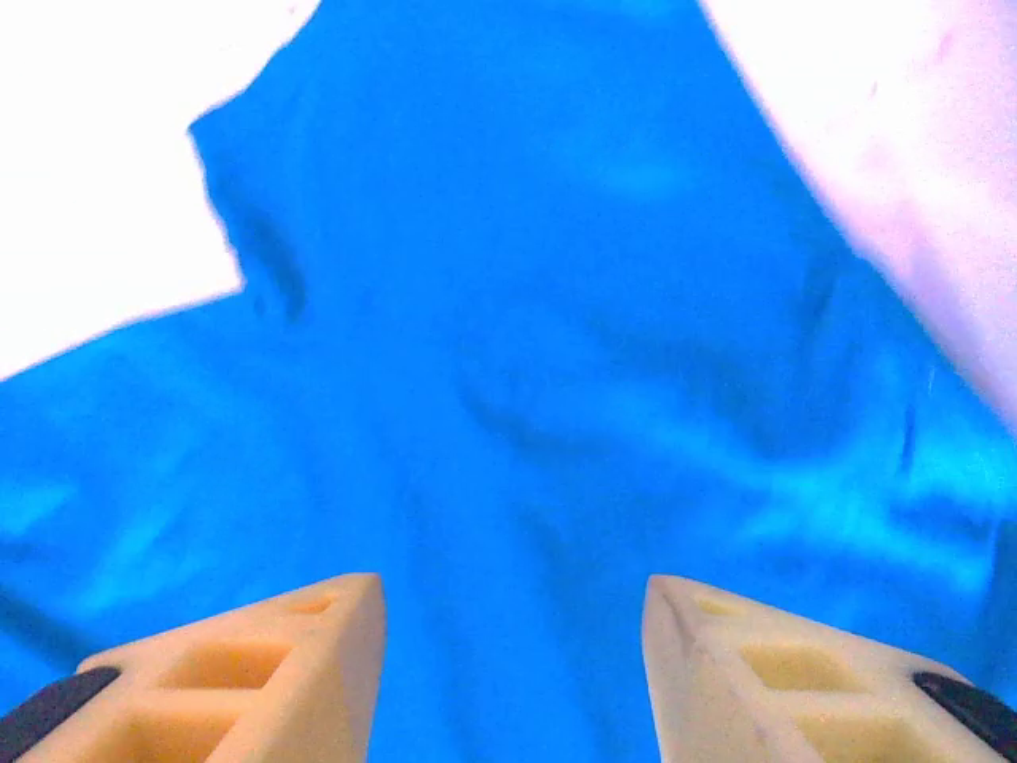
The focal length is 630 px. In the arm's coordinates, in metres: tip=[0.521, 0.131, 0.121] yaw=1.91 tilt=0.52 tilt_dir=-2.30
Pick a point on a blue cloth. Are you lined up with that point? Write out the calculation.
Blue cloth: pixel (556, 348)
Spot straight below the gripper: (601, 487)
Error right in the picture ≈ -0.014 m
Error up in the picture ≈ 0.042 m
Picture right, in the arm's axes = (cos(yaw), sin(yaw)) = (cos(1.91), sin(1.91)) = (-0.333, 0.943)
Picture up, in the arm's axes = (-sin(yaw), cos(yaw)) = (-0.943, -0.333)
Move = error right × picture right + error up × picture up = -0.014 × (-0.333, 0.943) + 0.042 × (-0.943, -0.333) = (-0.035, -0.027) m
Target = tip + move = (0.521, 0.131) + (-0.035, -0.027) = (0.486, 0.104) m
Distance to move = √((-0.035)² + (-0.027)²) = 0.044 m
Lined up (within 0.02 m)? 0.044 ≥ 0.02, so no
